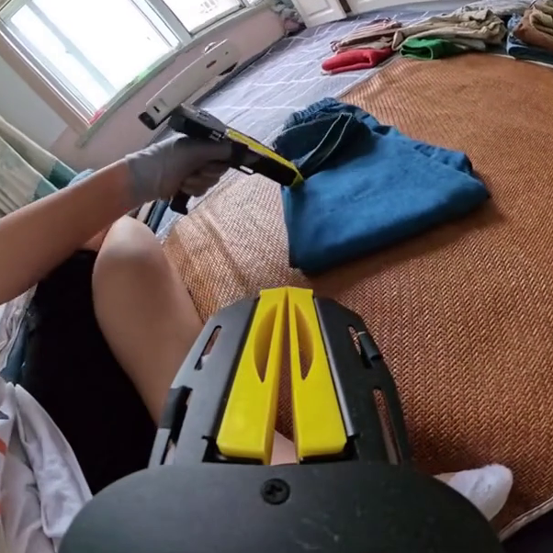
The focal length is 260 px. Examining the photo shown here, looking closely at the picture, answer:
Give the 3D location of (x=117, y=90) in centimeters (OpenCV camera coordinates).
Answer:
(-130.5, -150.7, 154.9)

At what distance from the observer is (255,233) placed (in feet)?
1.256

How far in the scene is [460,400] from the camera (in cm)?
14.0

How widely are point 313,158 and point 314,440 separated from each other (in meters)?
0.371

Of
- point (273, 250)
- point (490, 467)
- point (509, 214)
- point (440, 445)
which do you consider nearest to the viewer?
point (490, 467)

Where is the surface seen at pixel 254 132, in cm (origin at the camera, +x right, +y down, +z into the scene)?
(-6.5, -40.2, 66.1)

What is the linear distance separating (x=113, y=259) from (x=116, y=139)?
73.30 inches

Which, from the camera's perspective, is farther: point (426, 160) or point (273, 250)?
point (273, 250)

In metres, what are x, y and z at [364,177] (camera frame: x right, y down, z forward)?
(0.107, -0.124, 0.296)

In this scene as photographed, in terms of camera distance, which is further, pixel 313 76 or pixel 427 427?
pixel 313 76

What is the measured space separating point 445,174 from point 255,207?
29.2 centimetres

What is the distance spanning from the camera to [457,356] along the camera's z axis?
0.159 m

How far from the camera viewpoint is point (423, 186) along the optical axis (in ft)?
0.788

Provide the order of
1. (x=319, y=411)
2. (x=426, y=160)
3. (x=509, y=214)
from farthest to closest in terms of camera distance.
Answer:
(x=426, y=160), (x=509, y=214), (x=319, y=411)

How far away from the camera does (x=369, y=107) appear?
0.451 metres

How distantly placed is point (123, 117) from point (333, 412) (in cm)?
219.6

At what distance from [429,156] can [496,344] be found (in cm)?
23.0

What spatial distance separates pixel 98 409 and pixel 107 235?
24.8cm

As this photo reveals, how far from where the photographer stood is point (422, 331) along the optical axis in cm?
18.5

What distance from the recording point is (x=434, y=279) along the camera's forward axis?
20.2 cm

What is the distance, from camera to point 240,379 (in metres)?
0.074

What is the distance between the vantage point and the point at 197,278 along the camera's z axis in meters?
0.396

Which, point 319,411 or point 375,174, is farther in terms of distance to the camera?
point 375,174
